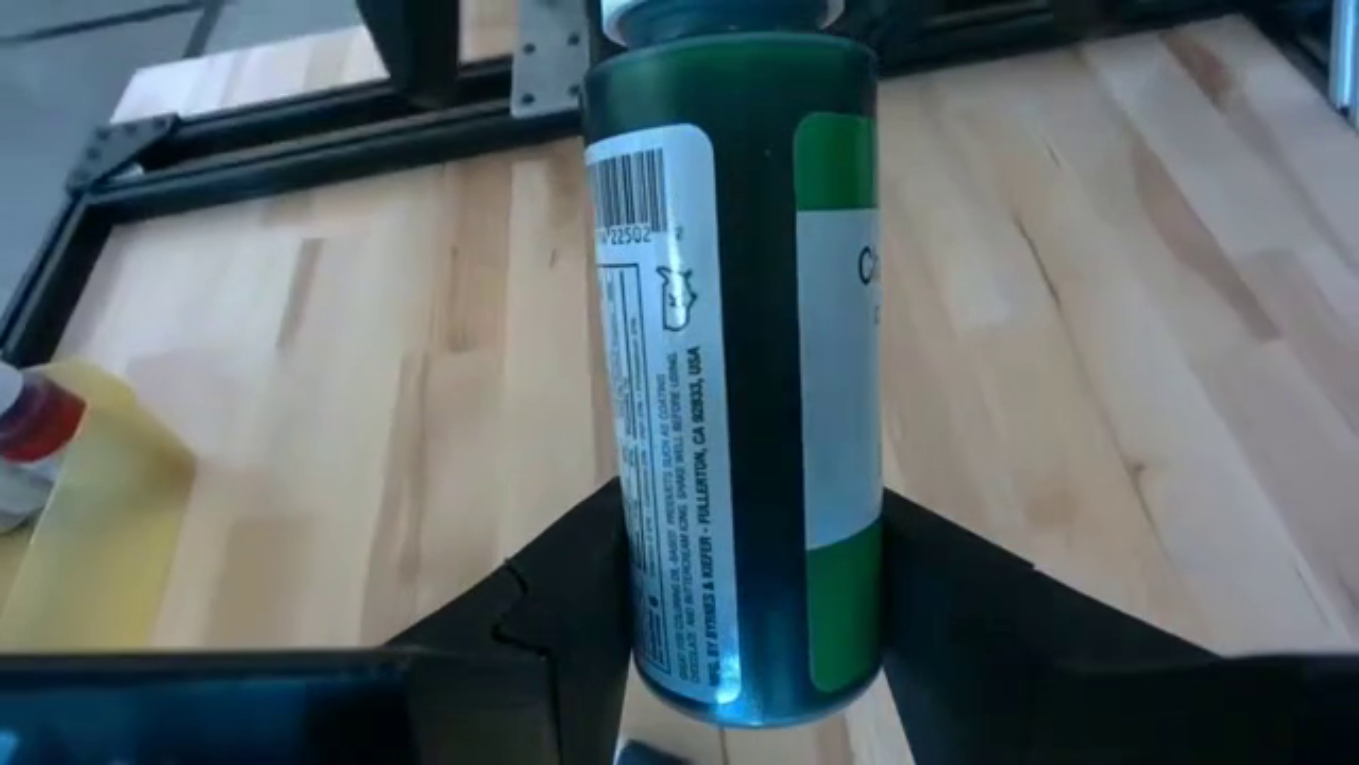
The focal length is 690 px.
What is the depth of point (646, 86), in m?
0.07
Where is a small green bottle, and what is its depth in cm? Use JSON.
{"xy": [729, 109], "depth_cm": 6.6}
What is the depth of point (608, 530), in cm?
8.5
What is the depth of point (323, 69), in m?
0.49
